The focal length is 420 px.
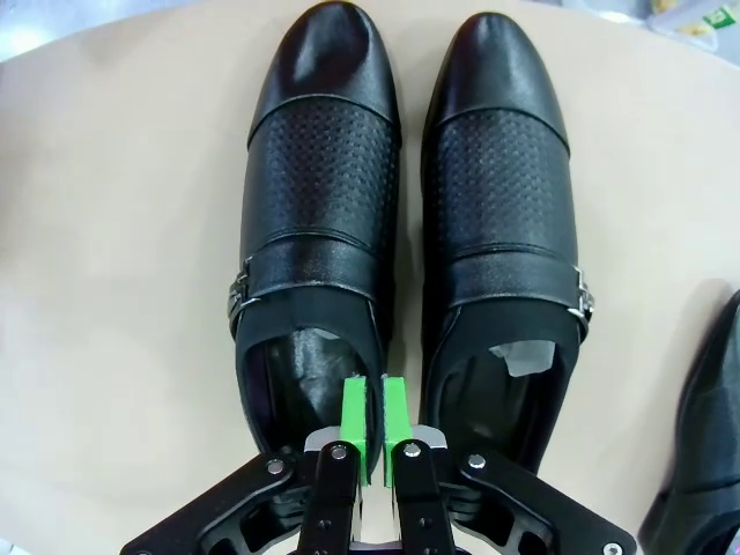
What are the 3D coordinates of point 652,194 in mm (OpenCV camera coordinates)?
(193, -62, 235)

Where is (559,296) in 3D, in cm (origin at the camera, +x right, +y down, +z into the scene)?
(7.9, 0.4, 16.4)

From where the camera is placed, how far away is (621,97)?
22.2cm

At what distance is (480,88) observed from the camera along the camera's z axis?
0.621 ft

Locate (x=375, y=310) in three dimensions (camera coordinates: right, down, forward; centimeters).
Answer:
(0.2, 1.0, 17.3)

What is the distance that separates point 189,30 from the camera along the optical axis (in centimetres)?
22.2

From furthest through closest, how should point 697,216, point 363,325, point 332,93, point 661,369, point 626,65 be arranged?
1. point 661,369
2. point 697,216
3. point 626,65
4. point 332,93
5. point 363,325

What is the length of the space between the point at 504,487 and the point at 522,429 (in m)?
0.141

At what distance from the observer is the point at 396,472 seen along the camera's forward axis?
0.317ft

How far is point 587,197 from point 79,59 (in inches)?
14.71

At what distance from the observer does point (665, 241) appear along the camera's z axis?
9.52 inches

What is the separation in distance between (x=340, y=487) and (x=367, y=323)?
0.273 feet

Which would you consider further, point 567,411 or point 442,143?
point 567,411

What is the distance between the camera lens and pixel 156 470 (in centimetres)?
29.7

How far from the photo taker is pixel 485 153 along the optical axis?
18.6 centimetres

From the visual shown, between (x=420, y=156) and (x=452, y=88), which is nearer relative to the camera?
(x=452, y=88)

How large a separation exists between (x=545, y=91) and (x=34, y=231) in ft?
1.218

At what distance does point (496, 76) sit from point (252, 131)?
0.431 feet

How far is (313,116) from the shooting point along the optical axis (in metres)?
0.189

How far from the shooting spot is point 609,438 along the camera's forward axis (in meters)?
0.277

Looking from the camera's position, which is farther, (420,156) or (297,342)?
(420,156)

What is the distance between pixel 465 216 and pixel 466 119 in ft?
0.168

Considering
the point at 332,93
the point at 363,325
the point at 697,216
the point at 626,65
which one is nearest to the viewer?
the point at 363,325
